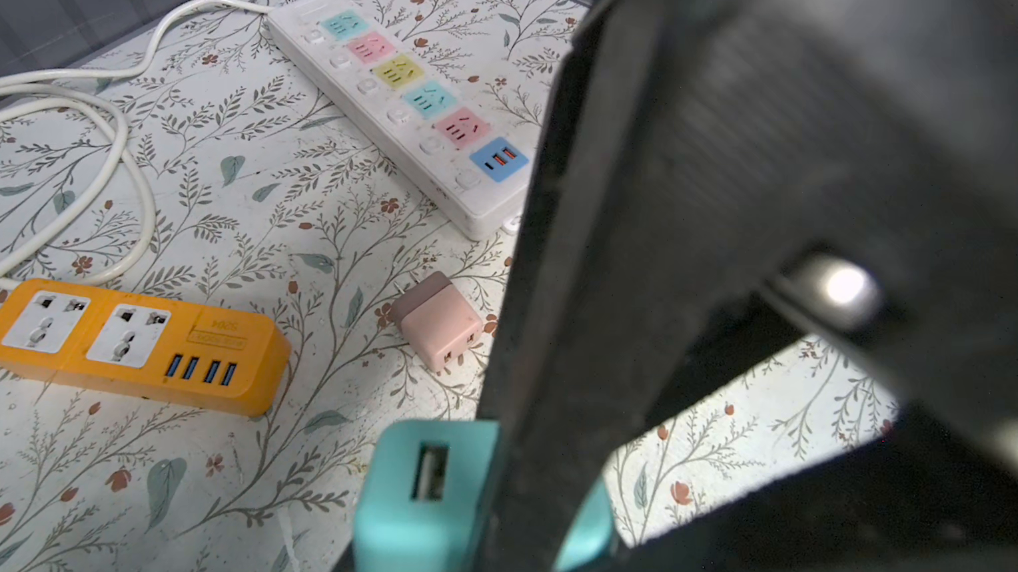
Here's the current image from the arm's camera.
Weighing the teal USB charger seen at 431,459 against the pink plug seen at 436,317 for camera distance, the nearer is the teal USB charger.
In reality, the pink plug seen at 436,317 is 4.3 centimeters wide.
